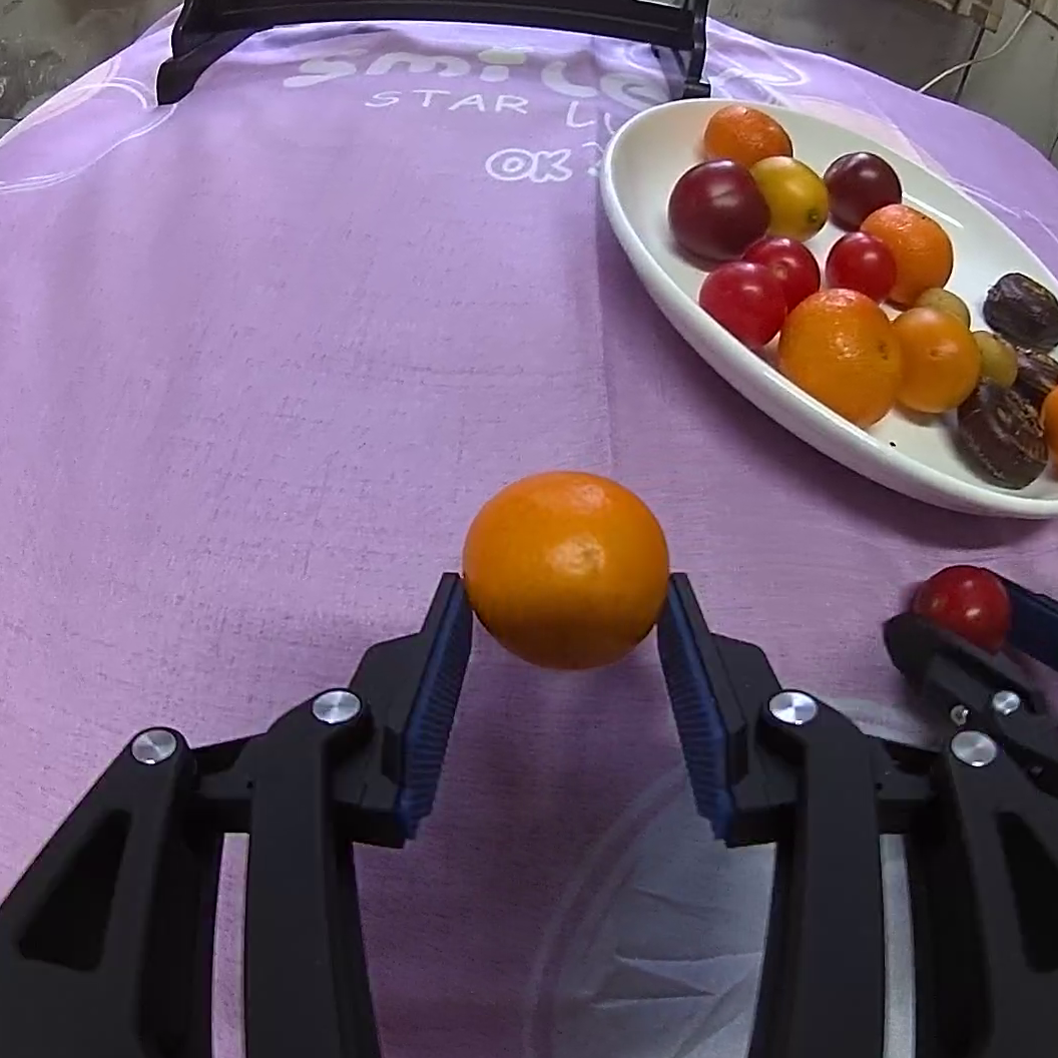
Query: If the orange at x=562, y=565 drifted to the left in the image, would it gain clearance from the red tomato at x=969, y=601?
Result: yes
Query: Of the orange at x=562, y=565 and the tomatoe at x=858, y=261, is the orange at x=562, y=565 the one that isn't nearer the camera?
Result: no
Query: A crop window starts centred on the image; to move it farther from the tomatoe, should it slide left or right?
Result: left
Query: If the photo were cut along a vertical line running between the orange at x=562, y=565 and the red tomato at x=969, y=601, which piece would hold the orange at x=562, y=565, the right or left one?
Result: left
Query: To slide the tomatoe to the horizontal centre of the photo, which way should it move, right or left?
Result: left
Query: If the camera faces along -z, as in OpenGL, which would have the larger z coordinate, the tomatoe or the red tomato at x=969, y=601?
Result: the red tomato
